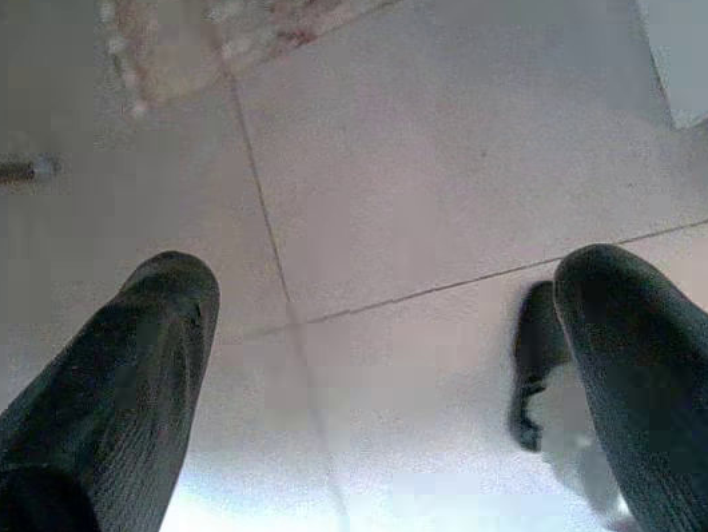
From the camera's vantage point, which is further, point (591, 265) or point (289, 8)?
point (289, 8)

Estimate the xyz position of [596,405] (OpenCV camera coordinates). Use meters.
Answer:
(0.040, 0.023, 0.089)

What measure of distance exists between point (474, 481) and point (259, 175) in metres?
0.47

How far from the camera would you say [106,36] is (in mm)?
775

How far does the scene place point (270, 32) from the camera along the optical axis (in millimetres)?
709

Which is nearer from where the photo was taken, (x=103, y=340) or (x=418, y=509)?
(x=103, y=340)

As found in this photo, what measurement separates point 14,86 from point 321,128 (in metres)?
0.52

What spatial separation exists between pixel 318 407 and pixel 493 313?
0.820 ft

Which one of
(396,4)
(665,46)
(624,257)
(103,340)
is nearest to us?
(103,340)

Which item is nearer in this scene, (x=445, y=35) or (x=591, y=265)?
(x=591, y=265)

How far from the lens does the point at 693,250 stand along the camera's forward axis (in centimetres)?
59.5

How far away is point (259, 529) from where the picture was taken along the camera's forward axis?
72.6 centimetres

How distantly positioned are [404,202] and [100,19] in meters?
0.52

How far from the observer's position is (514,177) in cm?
63.6

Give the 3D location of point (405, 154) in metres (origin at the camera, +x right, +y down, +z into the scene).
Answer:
(0.063, -0.137, 0.667)

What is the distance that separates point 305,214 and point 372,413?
0.27 meters

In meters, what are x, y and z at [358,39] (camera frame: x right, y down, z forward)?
(0.006, -0.286, 0.682)

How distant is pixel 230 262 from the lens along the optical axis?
0.73m

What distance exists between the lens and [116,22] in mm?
769

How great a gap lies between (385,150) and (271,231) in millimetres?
180

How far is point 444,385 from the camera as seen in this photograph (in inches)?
25.95

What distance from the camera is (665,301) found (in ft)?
0.26

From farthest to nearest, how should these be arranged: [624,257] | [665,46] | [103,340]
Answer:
[665,46], [624,257], [103,340]
